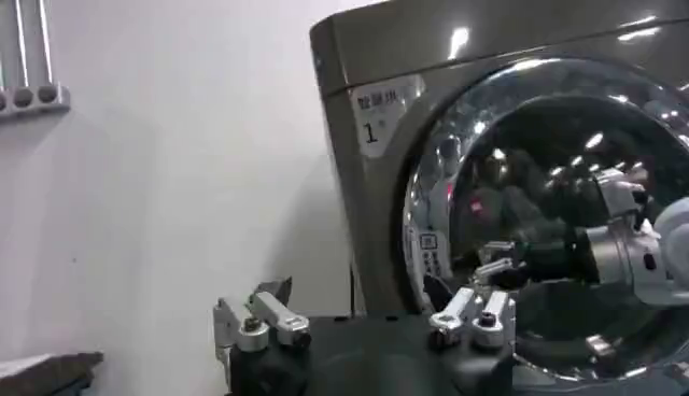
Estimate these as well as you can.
- the depth at the door seen at (537, 183)? I need it in cm.
- Maybe 59cm.
- the depth at point (492, 54)? I need it in cm.
- Maybe 58cm.
- the depth at point (66, 36)? I need it in cm.
- Maybe 146cm.
- the depth at point (45, 156)? I need it in cm.
- Maybe 142cm.
- the depth at point (98, 174)? I need it in cm.
- Maybe 140cm.
- the depth at point (468, 47)? I need it in cm.
- Maybe 58cm.
- What's the depth to point (69, 340)? I need it in cm.
- It's about 136cm away.
